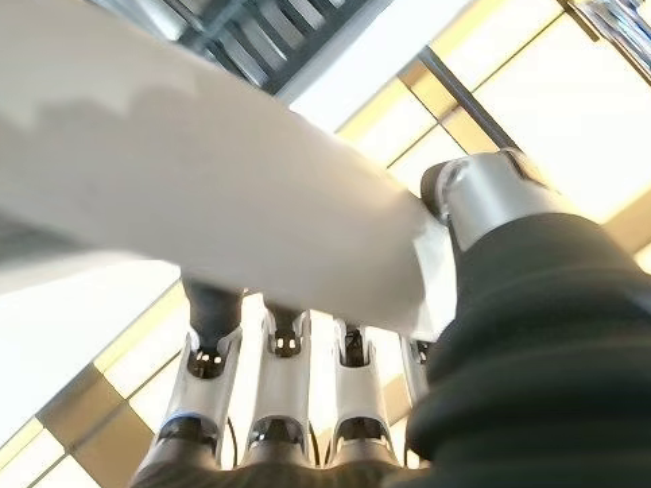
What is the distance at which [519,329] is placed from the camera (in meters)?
0.05

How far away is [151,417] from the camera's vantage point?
497 mm

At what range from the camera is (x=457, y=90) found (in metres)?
0.43

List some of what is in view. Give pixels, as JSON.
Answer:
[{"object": "plate", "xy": [161, 177]}]

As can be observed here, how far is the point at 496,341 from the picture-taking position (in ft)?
0.17

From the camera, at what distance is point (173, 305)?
0.48 m
